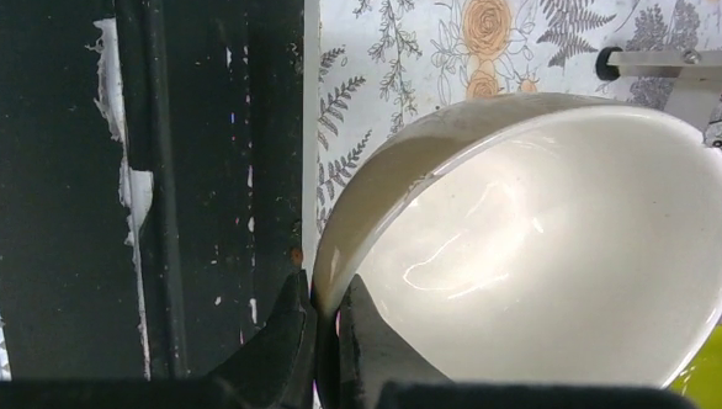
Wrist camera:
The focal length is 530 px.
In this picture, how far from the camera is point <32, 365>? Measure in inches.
9.0 inches
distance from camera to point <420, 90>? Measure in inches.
12.3 inches
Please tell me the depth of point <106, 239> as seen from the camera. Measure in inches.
9.3 inches
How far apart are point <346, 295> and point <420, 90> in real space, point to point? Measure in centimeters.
21.4 centimeters
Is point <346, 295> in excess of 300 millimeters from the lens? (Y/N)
N
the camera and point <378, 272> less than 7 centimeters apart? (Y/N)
N
